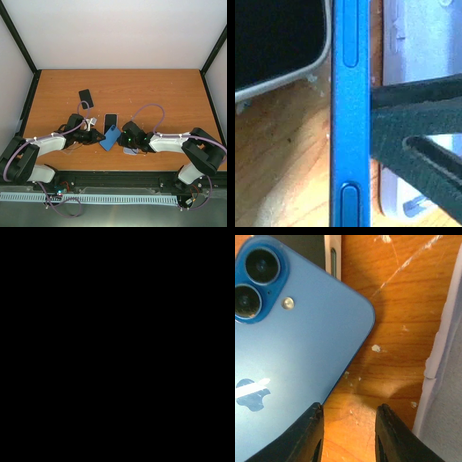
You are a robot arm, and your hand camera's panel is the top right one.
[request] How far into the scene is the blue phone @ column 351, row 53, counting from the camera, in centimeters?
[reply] Approximately 9.5 cm.
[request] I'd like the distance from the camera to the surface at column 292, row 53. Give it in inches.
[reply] Close to 5.5 in.
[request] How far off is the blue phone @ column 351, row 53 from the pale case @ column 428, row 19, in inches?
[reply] Approximately 5.8 in.
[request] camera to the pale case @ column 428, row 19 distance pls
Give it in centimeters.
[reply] About 23.3 cm.
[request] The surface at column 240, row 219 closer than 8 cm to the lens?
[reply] No.
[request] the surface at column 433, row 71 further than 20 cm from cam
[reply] Yes.
